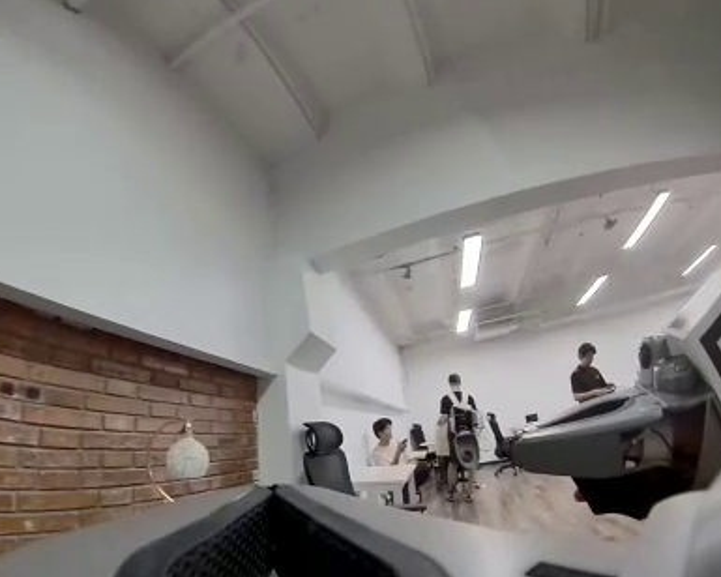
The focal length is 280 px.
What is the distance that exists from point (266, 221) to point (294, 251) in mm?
326

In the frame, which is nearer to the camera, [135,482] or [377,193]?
[135,482]

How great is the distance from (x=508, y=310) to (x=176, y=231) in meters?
6.083

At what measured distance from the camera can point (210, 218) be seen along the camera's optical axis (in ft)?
4.121

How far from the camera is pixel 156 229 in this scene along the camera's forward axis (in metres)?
0.878

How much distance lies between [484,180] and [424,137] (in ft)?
1.716

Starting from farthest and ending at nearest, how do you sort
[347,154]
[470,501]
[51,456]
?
[470,501] → [347,154] → [51,456]

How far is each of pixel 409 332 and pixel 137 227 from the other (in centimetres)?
559.9

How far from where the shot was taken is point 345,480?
4.245 ft

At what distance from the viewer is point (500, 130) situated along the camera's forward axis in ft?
5.600

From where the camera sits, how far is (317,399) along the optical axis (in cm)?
161.6

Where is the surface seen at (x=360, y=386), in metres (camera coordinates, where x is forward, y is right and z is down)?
(2.934, 0.032, 1.044)

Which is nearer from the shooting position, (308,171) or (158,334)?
(158,334)

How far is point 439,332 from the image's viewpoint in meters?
6.121

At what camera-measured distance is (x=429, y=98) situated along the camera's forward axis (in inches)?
78.97

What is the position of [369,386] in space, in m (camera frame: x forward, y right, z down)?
(3.314, 0.149, 1.173)

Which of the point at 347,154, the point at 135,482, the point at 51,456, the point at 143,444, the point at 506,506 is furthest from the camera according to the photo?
the point at 506,506

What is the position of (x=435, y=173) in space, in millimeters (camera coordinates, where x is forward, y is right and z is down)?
(1717, 460, -682)

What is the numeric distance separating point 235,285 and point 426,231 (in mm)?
1134

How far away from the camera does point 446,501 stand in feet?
10.456

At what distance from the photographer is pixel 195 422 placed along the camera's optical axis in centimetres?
90.6

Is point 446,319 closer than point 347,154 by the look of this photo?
No

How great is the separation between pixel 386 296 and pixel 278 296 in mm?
3080
